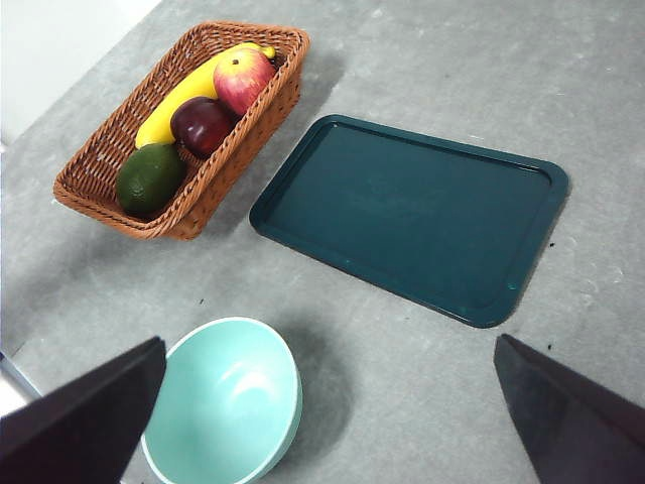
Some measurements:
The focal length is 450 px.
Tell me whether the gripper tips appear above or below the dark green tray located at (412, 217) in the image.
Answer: below
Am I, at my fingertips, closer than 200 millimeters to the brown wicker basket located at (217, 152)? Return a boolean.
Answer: false
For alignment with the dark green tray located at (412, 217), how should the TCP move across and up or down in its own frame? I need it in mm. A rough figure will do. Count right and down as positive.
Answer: [75, 58]
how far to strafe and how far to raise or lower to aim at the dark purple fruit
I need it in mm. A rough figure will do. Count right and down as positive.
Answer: [-136, -13]
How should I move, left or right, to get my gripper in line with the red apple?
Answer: left
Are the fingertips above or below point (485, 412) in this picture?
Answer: above
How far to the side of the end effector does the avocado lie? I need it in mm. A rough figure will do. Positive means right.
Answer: -186
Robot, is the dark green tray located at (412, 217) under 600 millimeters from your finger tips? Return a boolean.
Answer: true
